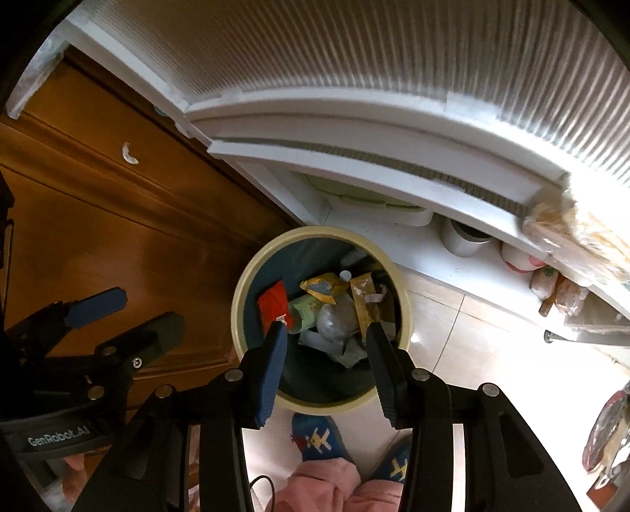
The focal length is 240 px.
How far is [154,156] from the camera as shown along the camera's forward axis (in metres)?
0.216

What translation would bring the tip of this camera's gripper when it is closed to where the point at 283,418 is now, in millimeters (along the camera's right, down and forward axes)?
(-87, 357, 388)

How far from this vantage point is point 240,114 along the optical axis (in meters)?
0.132

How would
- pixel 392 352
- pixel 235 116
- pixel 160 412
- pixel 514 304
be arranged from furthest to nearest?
pixel 514 304 → pixel 235 116 → pixel 392 352 → pixel 160 412

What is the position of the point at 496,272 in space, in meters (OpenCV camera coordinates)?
(0.378, 0.024, 0.417)

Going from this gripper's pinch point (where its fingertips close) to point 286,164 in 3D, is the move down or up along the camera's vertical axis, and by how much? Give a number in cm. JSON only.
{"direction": "up", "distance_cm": 10.4}

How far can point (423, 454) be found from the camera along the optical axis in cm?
4.0

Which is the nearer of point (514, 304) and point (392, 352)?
point (392, 352)

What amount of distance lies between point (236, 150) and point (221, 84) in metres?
0.062

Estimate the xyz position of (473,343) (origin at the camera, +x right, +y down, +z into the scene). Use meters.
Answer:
(0.336, 0.178, 0.433)

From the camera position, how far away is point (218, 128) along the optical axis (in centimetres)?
15.9

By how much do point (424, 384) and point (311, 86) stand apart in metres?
0.136

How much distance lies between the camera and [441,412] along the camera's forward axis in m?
0.051

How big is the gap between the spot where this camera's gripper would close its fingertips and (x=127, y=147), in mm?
262

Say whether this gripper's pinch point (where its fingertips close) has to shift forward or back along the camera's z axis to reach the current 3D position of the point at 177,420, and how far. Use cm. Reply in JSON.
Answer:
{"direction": "back", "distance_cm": 7.8}

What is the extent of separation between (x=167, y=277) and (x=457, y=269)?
52.5cm

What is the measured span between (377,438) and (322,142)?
0.596 meters

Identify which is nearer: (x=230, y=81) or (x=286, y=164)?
(x=230, y=81)

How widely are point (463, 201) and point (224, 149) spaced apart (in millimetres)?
181

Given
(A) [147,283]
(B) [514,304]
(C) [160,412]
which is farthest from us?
(B) [514,304]

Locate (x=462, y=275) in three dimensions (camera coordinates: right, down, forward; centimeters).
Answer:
(30.1, 2.8, 44.5)

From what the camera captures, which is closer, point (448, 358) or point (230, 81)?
point (230, 81)

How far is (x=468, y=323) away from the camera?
17.39 inches

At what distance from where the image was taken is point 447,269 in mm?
456

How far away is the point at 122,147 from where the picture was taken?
0.571 feet

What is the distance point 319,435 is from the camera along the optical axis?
434 mm

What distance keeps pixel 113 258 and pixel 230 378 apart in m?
0.258
